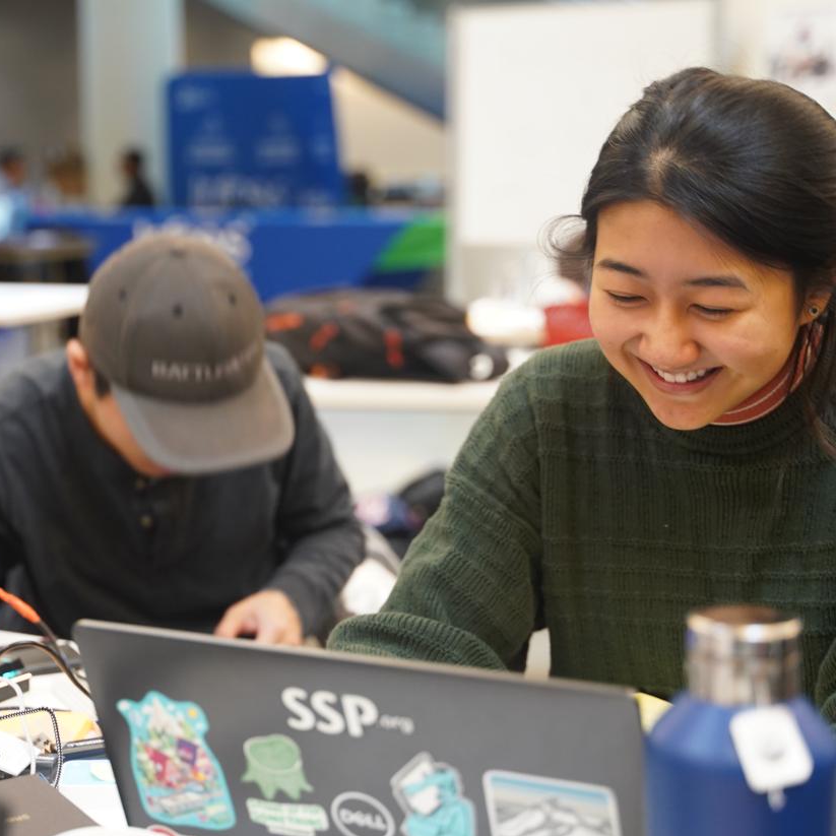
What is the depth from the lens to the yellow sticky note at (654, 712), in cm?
73.4
